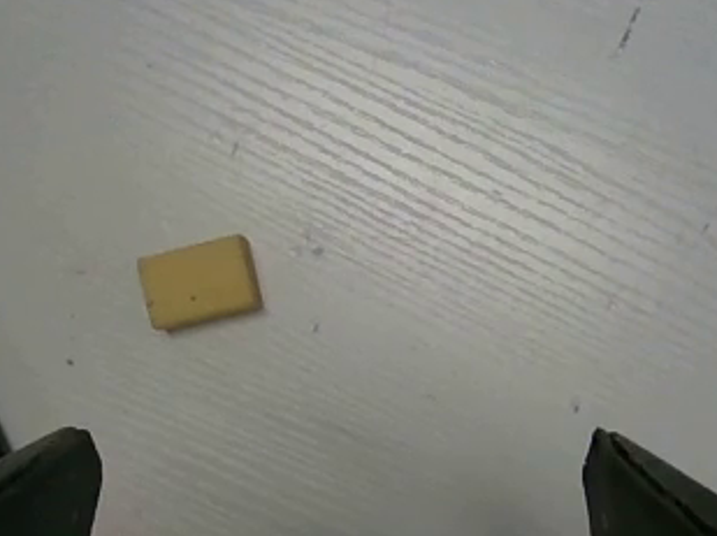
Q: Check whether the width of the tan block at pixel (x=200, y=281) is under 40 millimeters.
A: Yes.
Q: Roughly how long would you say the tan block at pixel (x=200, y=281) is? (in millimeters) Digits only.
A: 34
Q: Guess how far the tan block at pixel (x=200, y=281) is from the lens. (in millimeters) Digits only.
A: 271
